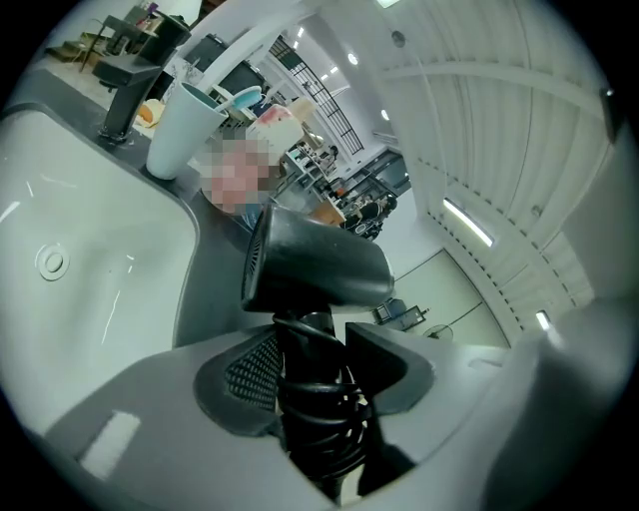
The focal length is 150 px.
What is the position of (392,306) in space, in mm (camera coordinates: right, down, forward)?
(1872, 1313, 3295)

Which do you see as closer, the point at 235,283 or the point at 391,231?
the point at 235,283

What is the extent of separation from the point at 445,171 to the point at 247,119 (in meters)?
3.26

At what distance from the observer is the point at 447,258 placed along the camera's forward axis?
325.2 centimetres

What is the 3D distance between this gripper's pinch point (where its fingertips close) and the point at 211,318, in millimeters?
118

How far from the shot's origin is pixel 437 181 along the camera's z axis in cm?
246.0

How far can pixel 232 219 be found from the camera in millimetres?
246

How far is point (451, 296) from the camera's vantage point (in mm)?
2909

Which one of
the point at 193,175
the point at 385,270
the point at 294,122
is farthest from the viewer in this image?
the point at 193,175

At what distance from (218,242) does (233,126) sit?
2667mm

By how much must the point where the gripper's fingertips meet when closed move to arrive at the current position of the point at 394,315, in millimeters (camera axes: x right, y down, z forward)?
(1813, 1398, 2964)

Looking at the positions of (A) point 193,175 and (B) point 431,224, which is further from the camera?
(B) point 431,224

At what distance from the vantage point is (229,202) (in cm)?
22.0

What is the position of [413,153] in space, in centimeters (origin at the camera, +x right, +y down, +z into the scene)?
(203.9, -206.5, 246.1)

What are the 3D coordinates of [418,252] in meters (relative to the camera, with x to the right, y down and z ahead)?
(2.877, -0.019, 3.717)

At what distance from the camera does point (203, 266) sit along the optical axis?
0.515 feet

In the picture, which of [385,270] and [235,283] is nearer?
[385,270]

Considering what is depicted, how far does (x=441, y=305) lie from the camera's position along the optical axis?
2988mm

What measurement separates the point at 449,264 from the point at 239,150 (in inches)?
186.55

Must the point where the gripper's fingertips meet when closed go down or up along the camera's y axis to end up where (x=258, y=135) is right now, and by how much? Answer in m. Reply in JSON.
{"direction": "up", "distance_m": 0.215}

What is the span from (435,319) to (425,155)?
3.73 meters

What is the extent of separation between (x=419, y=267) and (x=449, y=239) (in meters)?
1.16

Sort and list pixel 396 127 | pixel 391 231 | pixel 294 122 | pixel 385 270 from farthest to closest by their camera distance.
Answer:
pixel 391 231 → pixel 396 127 → pixel 294 122 → pixel 385 270

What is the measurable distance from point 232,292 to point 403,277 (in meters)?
4.51

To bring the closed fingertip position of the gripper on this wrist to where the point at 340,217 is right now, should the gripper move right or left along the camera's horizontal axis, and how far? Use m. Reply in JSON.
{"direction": "right", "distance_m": 0.511}

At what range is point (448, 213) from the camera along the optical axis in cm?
279.0

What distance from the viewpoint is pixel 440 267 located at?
3.31 m
